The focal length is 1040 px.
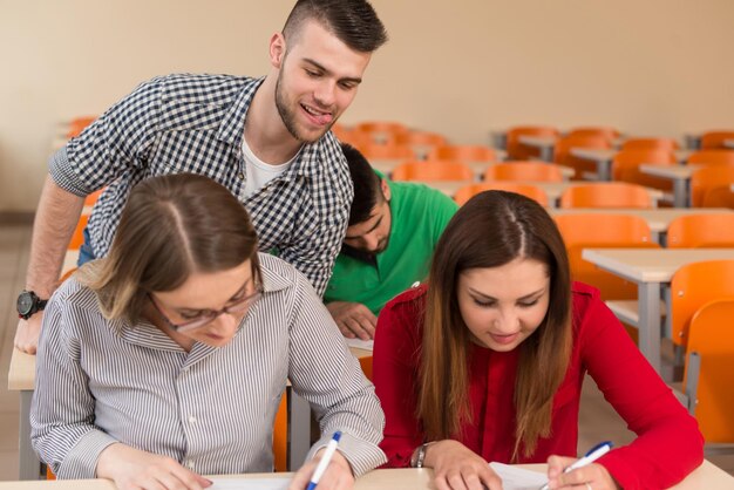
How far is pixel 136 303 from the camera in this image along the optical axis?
1556mm

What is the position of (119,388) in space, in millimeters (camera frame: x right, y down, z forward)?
(-407, 236, 1707)

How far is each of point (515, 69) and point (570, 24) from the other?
683 mm

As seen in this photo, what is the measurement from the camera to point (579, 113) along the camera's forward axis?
10086 mm

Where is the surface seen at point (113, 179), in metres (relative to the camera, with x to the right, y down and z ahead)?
(-0.58, -0.15, 2.38)

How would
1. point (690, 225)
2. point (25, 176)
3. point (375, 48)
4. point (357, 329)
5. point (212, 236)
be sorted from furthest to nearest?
point (25, 176) → point (690, 225) → point (357, 329) → point (375, 48) → point (212, 236)

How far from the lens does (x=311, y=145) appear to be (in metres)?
2.38

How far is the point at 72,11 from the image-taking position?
29.6ft

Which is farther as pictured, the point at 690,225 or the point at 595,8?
the point at 595,8

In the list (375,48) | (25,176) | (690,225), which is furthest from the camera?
(25,176)

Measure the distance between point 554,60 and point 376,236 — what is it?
7.51 meters

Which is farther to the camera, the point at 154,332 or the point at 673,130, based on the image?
the point at 673,130

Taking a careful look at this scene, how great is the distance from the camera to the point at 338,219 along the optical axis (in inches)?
96.3

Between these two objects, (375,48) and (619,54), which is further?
(619,54)

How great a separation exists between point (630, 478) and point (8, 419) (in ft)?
9.66

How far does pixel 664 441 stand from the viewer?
175 centimetres

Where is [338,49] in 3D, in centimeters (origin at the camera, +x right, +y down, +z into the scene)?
(-6, -40, 212)

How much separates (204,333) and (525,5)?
28.7 ft

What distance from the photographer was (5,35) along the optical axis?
896 cm

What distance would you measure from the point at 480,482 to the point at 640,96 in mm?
9073

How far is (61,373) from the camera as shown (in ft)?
5.56

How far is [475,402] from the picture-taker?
6.59ft

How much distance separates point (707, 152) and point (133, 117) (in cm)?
603
